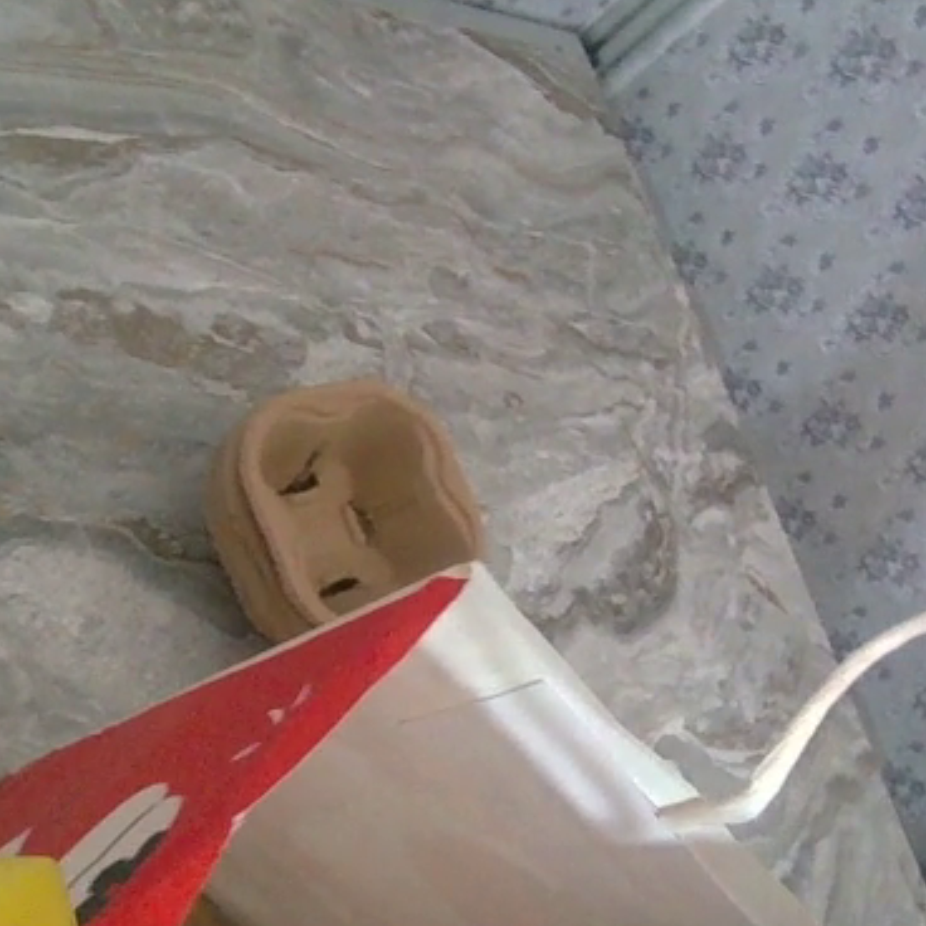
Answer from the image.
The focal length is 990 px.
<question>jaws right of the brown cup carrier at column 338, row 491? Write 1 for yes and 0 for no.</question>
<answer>1</answer>
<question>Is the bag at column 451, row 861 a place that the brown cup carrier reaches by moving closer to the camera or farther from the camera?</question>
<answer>Closer.</answer>
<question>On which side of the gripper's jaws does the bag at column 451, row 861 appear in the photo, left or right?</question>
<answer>Left.</answer>
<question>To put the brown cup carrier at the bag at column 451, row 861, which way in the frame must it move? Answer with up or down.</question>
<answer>Down.</answer>
